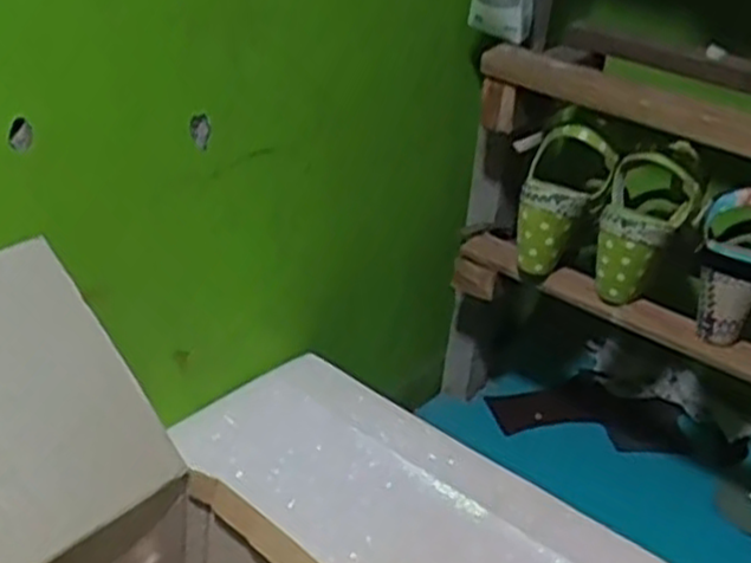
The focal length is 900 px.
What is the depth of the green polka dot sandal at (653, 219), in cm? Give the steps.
Edges: (690, 145), (597, 295)
Real size ≈ 16.3 cm
Apparent size = √((690 − 597)² + (295 − 145)²) = 176 px
Depth = focal length × real size ÷ apparent size = 900 × 16.3 ÷ 176 = 83.4 cm
